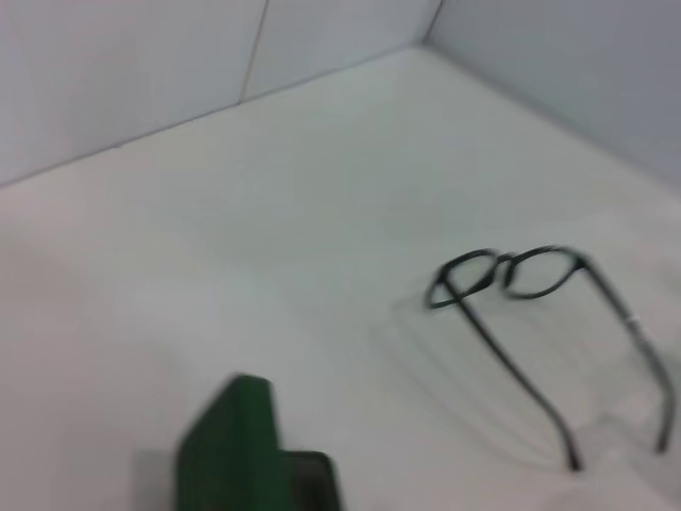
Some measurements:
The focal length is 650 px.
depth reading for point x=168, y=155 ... 49.0cm
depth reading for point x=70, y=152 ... 43.4cm
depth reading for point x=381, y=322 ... 43.4cm
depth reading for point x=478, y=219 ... 56.9cm
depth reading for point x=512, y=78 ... 82.3cm
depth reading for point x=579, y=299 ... 52.9cm
